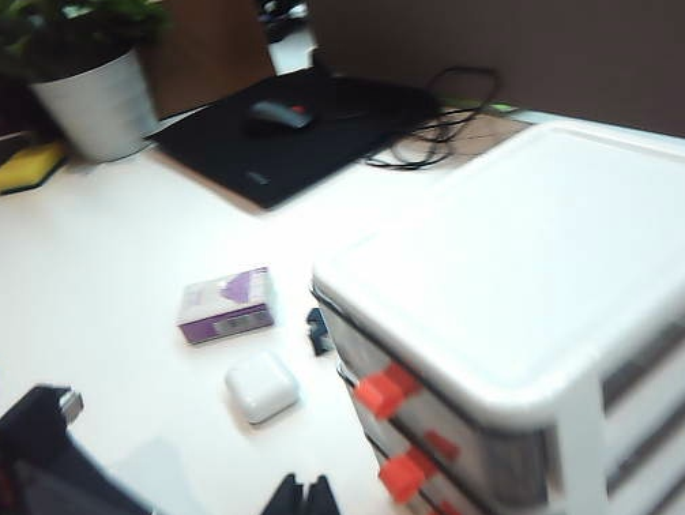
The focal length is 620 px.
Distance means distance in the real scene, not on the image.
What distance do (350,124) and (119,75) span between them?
0.365 metres

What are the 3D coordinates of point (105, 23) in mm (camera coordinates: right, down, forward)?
(-328, -324, 877)

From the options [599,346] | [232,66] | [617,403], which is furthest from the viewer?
[232,66]

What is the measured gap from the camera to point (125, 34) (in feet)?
2.956

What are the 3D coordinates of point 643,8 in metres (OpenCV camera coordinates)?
(0.253, -0.209, 0.515)

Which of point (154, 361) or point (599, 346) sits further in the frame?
point (154, 361)

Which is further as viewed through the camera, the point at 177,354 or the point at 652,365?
the point at 177,354

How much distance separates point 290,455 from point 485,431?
226 millimetres

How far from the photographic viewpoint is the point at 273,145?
0.799m

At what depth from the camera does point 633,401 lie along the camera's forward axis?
226 mm

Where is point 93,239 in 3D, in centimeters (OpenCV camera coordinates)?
(-29.2, -2.2, 74.2)

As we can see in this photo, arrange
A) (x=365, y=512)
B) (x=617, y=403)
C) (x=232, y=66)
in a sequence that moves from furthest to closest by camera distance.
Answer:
(x=232, y=66) → (x=365, y=512) → (x=617, y=403)

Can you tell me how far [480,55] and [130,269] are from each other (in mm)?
453

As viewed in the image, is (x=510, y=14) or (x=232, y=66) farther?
(x=232, y=66)

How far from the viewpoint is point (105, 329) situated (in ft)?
1.893

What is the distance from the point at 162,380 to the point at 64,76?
59.1 centimetres

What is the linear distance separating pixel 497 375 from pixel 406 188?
1.577 feet

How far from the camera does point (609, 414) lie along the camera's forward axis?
0.224 meters

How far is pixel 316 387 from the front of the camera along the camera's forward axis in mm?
443

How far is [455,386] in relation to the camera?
20.1cm

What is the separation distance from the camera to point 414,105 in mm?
803

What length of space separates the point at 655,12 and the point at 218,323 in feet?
1.456

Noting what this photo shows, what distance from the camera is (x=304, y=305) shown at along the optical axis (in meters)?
0.532
